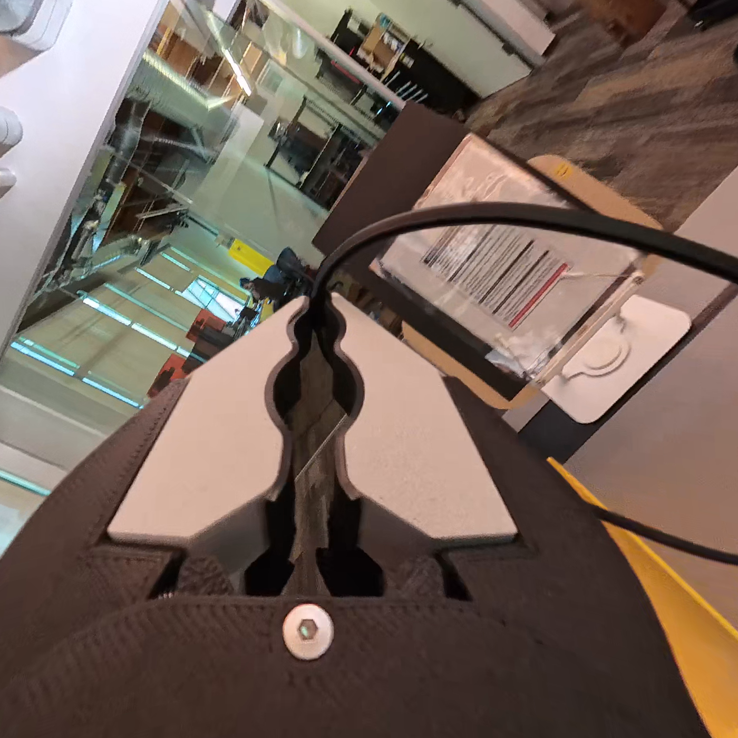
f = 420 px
How far away does the spot at (614, 134) sit from the point where this was shot? (in m)
2.34 m, roughly.

Please estimate how far the spot at (499, 391) lies from the spot at (663, 167). (in m)
roughly 1.87 m

What's the camera depth reading for the spot at (350, 557)? (in m)
Somewhere near 0.81 m.

Distance of the spot at (13, 492) from the lens? (in m)
I'd estimate 2.72 m.

